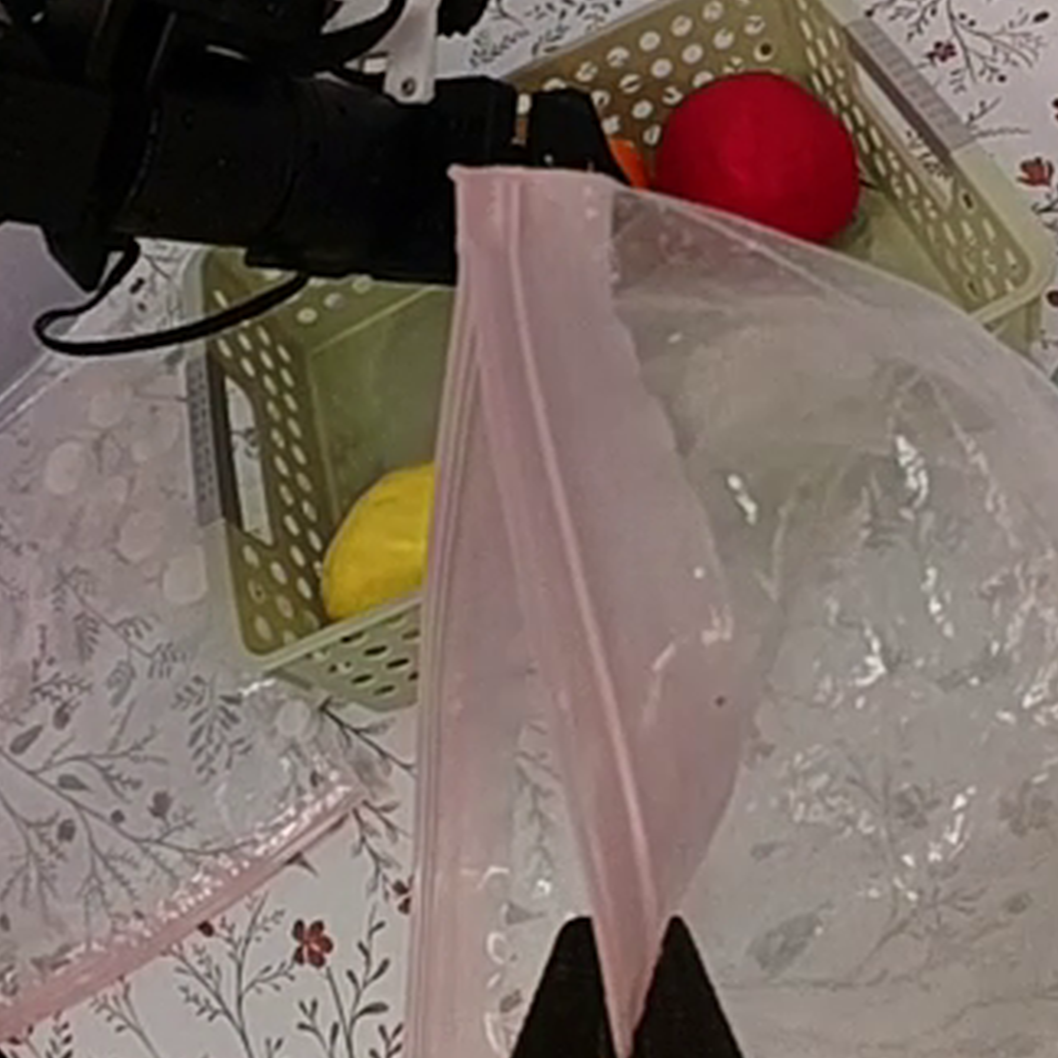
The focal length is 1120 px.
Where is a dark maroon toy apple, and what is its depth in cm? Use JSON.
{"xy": [752, 148], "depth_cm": 39.5}
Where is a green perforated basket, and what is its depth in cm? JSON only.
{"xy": [318, 396], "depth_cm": 49.9}
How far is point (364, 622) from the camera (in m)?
0.341
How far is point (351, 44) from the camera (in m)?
0.313
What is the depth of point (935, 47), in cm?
48.9
